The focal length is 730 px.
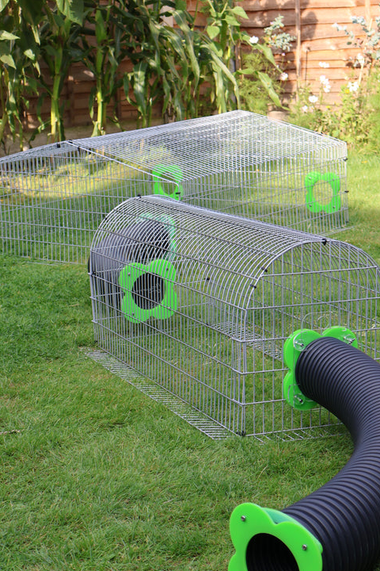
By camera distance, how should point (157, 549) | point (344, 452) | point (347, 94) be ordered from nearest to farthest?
point (157, 549) < point (344, 452) < point (347, 94)

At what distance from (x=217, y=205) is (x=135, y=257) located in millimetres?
1843

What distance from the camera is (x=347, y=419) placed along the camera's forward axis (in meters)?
2.49

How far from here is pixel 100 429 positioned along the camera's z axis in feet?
9.35

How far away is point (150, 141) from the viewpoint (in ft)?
17.4

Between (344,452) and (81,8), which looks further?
(81,8)

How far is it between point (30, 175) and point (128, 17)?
2.85 meters

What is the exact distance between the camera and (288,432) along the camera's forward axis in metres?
2.82

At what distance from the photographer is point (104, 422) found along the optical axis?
2.89 m

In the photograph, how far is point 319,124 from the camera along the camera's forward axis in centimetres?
891

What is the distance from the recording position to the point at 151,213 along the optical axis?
3.65m

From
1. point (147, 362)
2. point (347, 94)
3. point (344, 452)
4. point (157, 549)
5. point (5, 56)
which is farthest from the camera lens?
point (347, 94)

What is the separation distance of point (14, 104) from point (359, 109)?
410cm

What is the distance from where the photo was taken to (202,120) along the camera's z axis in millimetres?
6095

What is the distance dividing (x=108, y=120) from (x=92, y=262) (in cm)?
513

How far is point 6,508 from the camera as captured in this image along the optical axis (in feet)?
7.63

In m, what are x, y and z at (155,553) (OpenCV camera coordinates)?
(-0.10, 0.78, 2.11)

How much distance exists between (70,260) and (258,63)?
208 inches

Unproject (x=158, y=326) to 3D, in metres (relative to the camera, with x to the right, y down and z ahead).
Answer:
(-0.15, 0.20, 3.59)

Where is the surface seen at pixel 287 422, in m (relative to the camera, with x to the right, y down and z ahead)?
(0.39, 0.55, 2.90)

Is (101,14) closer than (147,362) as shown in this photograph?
No

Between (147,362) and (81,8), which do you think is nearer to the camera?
(147,362)

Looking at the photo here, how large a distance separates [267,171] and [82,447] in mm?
3147
